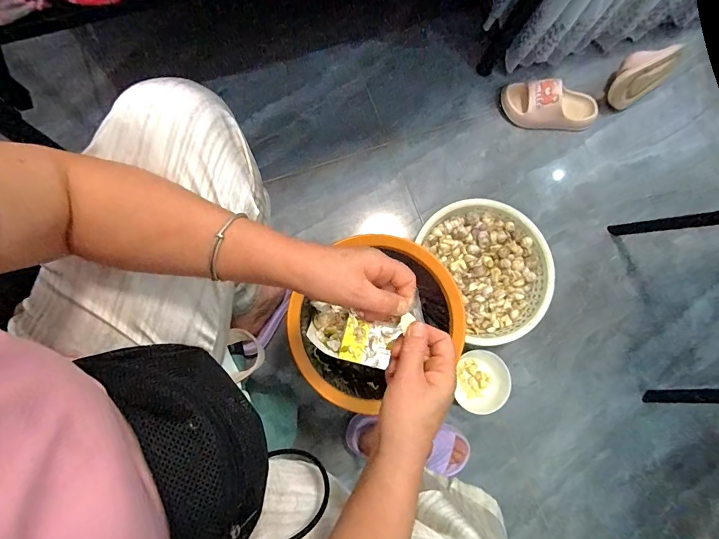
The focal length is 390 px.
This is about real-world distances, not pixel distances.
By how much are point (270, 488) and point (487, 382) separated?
20.98 inches

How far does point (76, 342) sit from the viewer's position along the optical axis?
39.4 centimetres

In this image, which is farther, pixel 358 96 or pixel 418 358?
pixel 358 96

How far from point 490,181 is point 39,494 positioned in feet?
3.03

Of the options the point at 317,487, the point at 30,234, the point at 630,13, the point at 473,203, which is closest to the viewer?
the point at 30,234

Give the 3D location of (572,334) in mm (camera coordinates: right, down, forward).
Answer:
(475, 144, 857)

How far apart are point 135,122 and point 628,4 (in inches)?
42.07

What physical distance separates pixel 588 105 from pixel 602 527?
0.95 meters

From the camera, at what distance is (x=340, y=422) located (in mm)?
789

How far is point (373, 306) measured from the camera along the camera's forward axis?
35.0 cm

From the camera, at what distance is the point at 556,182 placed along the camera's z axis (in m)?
0.93

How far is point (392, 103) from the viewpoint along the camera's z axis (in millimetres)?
935

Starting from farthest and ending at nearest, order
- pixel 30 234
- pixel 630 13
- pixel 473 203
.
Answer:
pixel 630 13 → pixel 473 203 → pixel 30 234

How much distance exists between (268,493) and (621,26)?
3.985 feet

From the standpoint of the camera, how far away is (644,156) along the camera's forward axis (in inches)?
37.66

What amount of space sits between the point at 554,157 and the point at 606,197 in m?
0.16

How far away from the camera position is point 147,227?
0.32 metres

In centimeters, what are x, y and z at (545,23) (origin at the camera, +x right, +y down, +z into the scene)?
(36.7, -48.5, 76.0)

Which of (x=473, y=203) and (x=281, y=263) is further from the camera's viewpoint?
(x=473, y=203)

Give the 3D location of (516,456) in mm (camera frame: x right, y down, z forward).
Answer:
(330, 391, 807)

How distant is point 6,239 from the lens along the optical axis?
0.26 metres

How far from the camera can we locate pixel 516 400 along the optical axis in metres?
0.83

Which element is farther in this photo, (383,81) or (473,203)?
(383,81)
